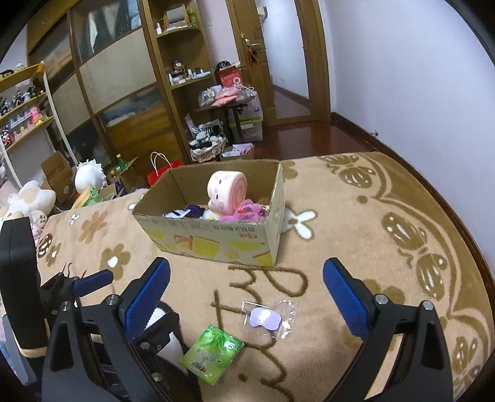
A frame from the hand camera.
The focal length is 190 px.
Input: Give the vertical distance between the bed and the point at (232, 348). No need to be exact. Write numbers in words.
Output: three centimetres
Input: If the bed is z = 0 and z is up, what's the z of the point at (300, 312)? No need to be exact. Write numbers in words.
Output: zero centimetres
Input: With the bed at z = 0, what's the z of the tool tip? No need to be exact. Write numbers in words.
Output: sixteen centimetres
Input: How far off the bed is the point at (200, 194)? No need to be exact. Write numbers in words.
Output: three centimetres
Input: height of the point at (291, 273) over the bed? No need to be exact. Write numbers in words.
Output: zero centimetres
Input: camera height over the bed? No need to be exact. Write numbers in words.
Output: twenty-seven centimetres
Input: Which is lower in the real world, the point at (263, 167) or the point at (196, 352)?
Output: the point at (196, 352)
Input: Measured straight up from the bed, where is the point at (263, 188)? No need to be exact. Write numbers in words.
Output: five centimetres
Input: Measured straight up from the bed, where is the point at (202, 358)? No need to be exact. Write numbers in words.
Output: four centimetres
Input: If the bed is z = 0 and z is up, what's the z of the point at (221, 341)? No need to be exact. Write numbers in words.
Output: three centimetres
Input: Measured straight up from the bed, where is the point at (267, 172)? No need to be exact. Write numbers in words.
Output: eight centimetres
